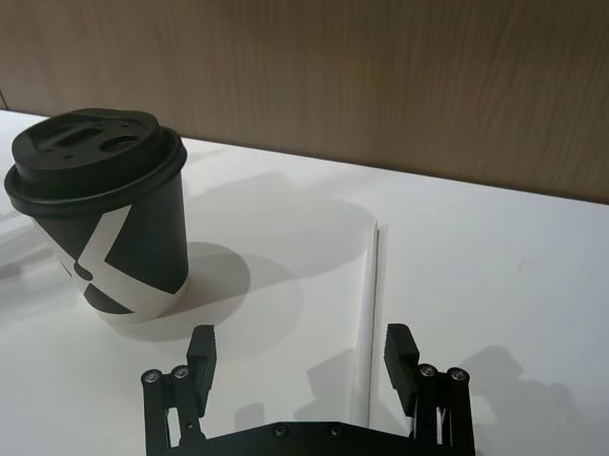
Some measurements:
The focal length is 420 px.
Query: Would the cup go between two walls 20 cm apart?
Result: yes
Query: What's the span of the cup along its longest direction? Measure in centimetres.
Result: 11.6 cm
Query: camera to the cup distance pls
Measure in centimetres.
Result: 18.4 cm
